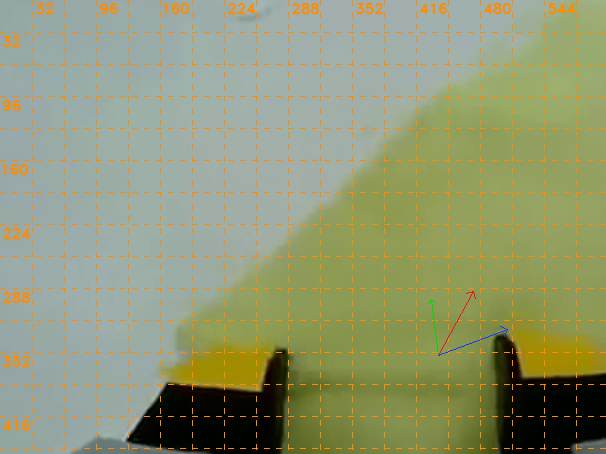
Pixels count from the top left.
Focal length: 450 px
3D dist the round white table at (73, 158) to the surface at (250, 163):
10cm
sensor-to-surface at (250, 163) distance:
18cm
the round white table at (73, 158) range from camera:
20cm
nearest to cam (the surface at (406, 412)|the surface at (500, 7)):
The surface at (406, 412)
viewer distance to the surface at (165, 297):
16cm
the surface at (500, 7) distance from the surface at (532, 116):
10cm
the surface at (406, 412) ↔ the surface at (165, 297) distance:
9cm
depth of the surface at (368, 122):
19cm
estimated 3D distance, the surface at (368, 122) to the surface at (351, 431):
12cm
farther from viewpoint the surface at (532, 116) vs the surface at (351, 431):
The surface at (532, 116)
